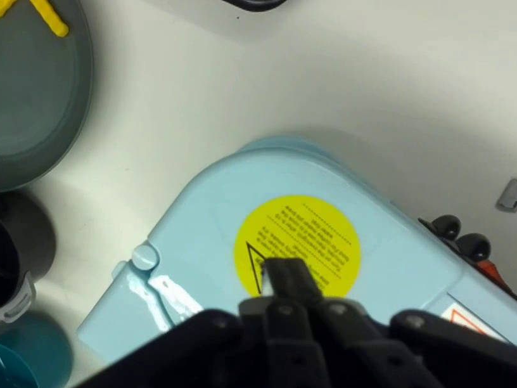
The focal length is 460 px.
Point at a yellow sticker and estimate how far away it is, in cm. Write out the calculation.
Location: (297, 227)
Edge pixels: (234, 245), (359, 245)
Size in the image = 359 - 234 = 125 px
Real size: about 6.4 cm
Distance from the camera = focal length * real size / size in the image = 460 * 6.4 / 125 = 23.6 cm
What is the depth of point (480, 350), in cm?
10.8
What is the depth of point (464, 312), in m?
0.239
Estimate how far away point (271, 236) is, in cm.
24.5
